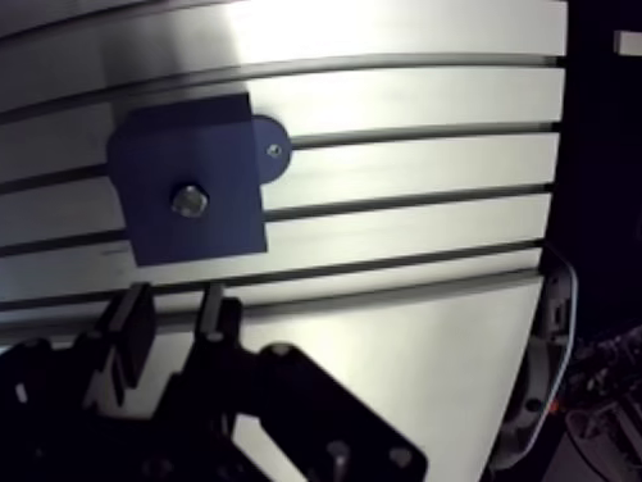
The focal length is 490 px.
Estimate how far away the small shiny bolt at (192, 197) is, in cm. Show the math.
Real size ≈ 1.8 cm
Edges: (183, 216), (198, 186)
Apparent size = √((198 − 183)² + (216 − 186)²) = 34 px
Distance from the camera = focal length × real size ÷ apparent size = 490 × 1.8 ÷ 34 = 25.9 cm
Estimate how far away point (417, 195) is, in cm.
34.1
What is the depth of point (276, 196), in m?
0.329
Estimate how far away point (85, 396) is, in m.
0.106
